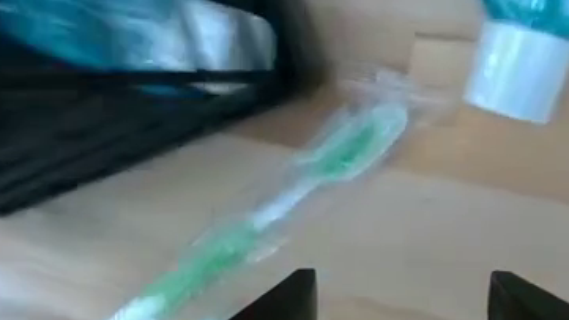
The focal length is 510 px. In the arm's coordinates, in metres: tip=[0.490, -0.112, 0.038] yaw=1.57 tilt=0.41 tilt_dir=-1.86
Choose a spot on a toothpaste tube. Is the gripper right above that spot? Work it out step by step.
Toothpaste tube: pixel (555, 0)
Spot straight below the gripper: (455, 226)
Offset right in the image ≈ 0.024 m
Offset up in the image ≈ 0.061 m
Image right, in the arm's axes = (cos(yaw), sin(yaw)) = (cos(1.57), sin(1.57)) = (0.001, 1.000)
Image up, in the arm's axes = (-sin(yaw), cos(yaw)) = (-1.000, 0.001)
Move = offset right × image right + offset up × image up = 0.024 × (0.001, 1.000) + 0.061 × (-1.000, 0.001) = (-0.061, 0.024) m
Goal = tip + move = (0.490, -0.112) + (-0.061, 0.024) = (0.429, -0.088) m
Distance to move = √((-0.061)² + 0.024²) = 0.066 m
Lined up (within 0.02 m)? 0.066 ≥ 0.02, so no
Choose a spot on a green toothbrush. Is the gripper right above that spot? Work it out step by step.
Green toothbrush: pixel (264, 215)
Spot straight below the gripper: (455, 226)
Offset right in the image ≈ -0.067 m
Offset up in the image ≈ -0.003 m
Image right, in the arm's axes = (cos(yaw), sin(yaw)) = (cos(1.57), sin(1.57)) = (0.001, 1.000)
Image up, in the arm's axes = (-sin(yaw), cos(yaw)) = (-1.000, 0.001)
Move = offset right × image right + offset up × image up = -0.067 × (0.001, 1.000) + (-0.003) × (-1.000, 0.001) = (0.003, -0.067) m
Goal = tip + move = (0.490, -0.112) + (0.003, -0.067) = (0.493, -0.179) m
Distance to move = √(0.003² + (-0.067)²) = 0.067 m
Lined up (within 0.02 m)? 0.067 ≥ 0.02, so no
